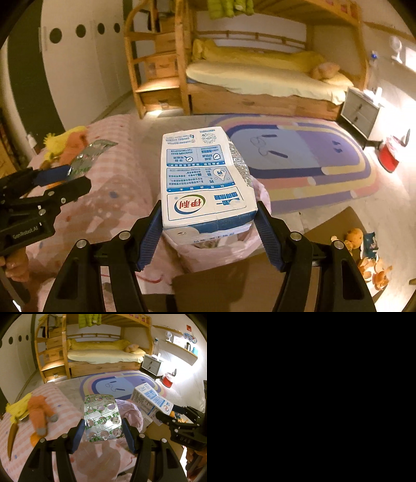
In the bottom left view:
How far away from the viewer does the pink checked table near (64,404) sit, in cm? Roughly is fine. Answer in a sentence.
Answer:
The distance from the camera to the pink checked table near (64,404) is 25 centimeters.
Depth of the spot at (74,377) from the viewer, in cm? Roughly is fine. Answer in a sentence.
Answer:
In camera coordinates, the spot at (74,377) has a depth of 120 centimeters.
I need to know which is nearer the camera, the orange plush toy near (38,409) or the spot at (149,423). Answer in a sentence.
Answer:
Out of the orange plush toy near (38,409) and the spot at (149,423), closest to the camera is the orange plush toy near (38,409).
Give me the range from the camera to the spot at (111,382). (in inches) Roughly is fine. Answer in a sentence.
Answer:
The distance from the camera to the spot at (111,382) is 45 inches.
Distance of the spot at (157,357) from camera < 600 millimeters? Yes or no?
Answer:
No
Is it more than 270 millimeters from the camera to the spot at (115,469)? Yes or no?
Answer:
No
